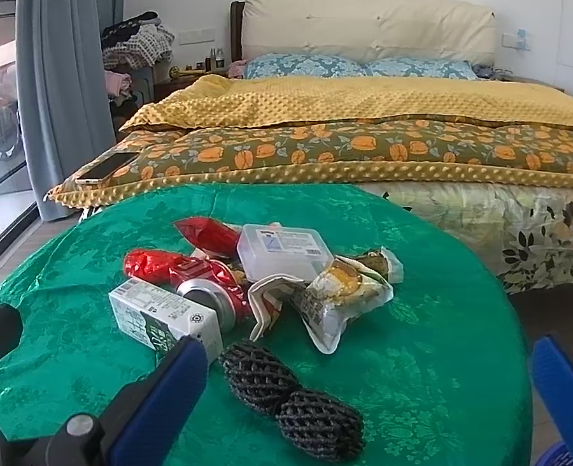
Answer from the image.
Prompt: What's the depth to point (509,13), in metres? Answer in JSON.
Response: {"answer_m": 2.154}

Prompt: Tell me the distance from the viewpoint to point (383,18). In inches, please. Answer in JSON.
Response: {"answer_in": 84.3}

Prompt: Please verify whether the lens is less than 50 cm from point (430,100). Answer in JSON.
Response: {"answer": false}

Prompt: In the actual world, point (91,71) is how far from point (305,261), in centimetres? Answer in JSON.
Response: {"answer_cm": 190.4}

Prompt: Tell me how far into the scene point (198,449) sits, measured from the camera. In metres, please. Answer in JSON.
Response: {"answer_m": 0.265}

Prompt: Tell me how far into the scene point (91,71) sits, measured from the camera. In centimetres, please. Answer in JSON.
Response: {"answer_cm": 172.7}

